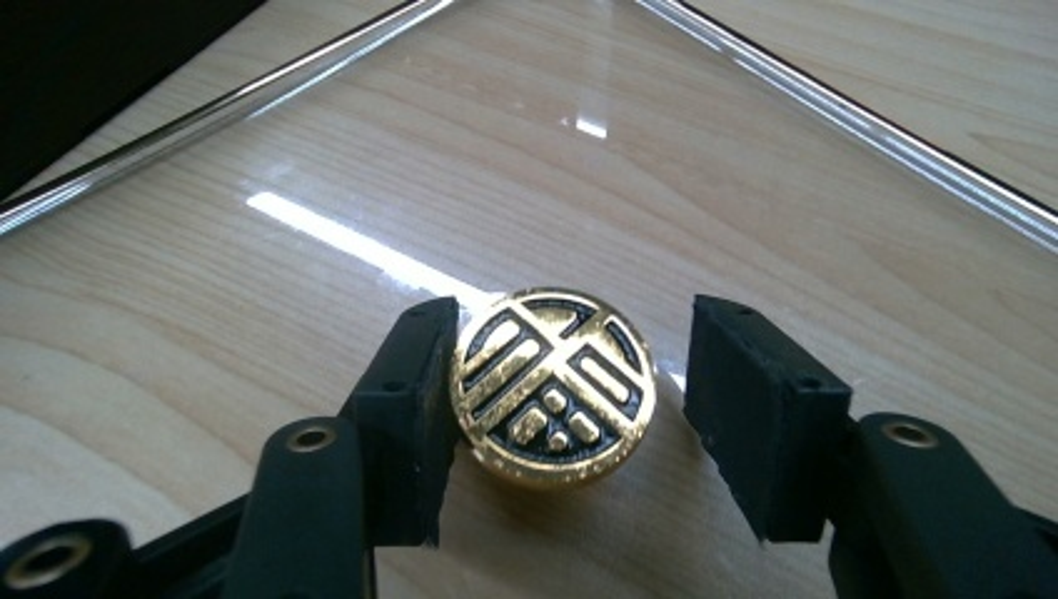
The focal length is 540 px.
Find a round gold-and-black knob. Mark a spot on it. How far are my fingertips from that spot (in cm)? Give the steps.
Where the fingertips would meet: pixel (570, 341), depth ≈ 11.2 cm
Round gold-and-black knob: pixel (550, 385), depth ≈ 7.9 cm
Forward = object depth - fingertip depth = 7.9 - 11.2 = -3.3 cm
Right of the fingertips ≈ -0.6 cm
Down from the fingertips ≈ 0.4 cm
Total distance = √(forward² + right² + down²) = √((-3.3)² + (-0.6)² + 0.4²) = 3.4 cm
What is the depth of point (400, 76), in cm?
16.3
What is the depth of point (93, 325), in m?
0.120
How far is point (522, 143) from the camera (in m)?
0.150
